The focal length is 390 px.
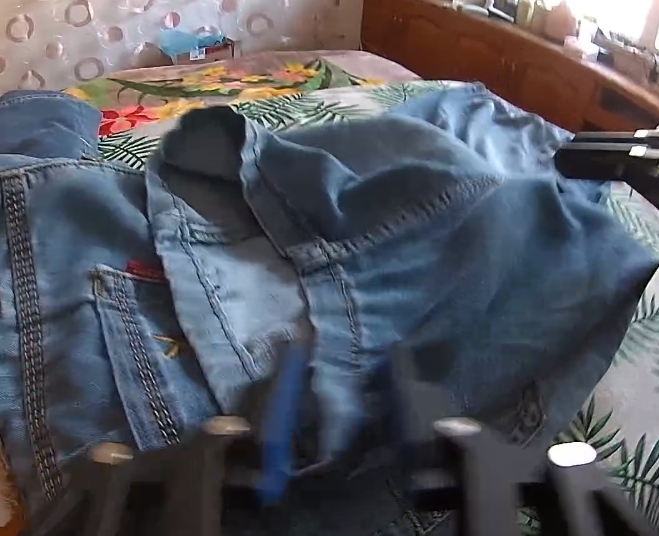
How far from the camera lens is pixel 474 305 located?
0.14 m

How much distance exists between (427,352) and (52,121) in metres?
0.31

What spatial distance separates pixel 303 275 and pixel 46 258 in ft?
0.34

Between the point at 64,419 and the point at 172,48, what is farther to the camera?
the point at 172,48

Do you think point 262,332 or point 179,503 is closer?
point 179,503

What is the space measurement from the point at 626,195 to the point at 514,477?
16.00 inches

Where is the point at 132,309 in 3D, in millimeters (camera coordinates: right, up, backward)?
(-69, -15, -124)

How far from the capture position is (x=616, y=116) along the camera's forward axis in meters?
0.94

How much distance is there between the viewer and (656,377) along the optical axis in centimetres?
16.7

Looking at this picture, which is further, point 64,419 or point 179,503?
point 64,419

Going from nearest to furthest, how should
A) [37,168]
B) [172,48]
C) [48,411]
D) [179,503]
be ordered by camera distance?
[179,503]
[48,411]
[37,168]
[172,48]

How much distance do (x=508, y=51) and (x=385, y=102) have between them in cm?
122.2

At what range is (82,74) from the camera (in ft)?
4.66

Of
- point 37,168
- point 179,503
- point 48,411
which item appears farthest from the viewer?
point 37,168

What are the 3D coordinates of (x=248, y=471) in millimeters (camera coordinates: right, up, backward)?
(-16, -40, -69)

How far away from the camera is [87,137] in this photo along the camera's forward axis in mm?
262

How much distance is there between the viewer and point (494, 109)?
0.39 m

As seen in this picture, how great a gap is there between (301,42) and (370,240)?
205.8cm

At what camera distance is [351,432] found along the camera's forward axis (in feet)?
0.36

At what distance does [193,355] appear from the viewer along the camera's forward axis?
0.392 feet

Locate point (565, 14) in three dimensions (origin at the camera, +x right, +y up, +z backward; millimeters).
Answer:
(949, 1025, -1100)

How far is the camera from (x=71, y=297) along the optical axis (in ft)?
0.38

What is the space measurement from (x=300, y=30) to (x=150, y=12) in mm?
796
